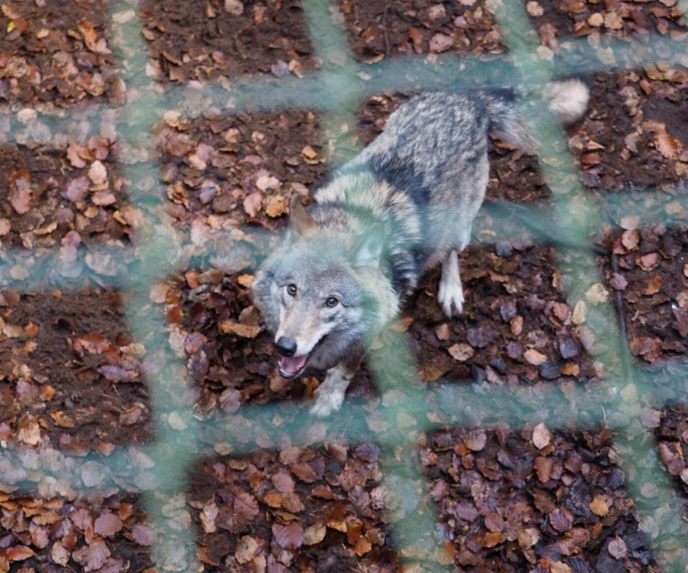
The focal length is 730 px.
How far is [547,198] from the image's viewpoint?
524 centimetres

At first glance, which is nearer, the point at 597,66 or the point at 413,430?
the point at 413,430

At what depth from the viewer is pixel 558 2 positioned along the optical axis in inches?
244

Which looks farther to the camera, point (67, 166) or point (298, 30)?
point (298, 30)

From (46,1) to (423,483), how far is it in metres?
4.43

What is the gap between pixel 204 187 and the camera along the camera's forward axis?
501 centimetres

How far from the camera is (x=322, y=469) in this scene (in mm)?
4098

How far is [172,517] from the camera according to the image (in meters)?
3.85

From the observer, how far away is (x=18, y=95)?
5160 mm

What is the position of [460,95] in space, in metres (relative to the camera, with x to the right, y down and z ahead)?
(0.69, -1.12, 4.32)

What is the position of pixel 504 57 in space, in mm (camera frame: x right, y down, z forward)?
(1296, -1850, 5934)

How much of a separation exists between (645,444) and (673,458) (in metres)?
0.16

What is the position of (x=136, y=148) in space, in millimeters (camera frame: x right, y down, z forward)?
(-1444, -959, 5094)

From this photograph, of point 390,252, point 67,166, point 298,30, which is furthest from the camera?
point 298,30

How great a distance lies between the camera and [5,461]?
3.90 metres

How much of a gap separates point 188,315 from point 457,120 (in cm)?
197

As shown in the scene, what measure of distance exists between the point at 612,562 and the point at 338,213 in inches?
93.3

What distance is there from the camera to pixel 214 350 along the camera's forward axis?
4383 mm

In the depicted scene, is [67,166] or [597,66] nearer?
[67,166]

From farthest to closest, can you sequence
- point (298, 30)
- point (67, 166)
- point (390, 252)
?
point (298, 30)
point (67, 166)
point (390, 252)

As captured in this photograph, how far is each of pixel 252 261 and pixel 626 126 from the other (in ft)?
9.91

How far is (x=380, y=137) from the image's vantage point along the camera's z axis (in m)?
4.39

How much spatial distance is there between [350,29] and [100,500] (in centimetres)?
400
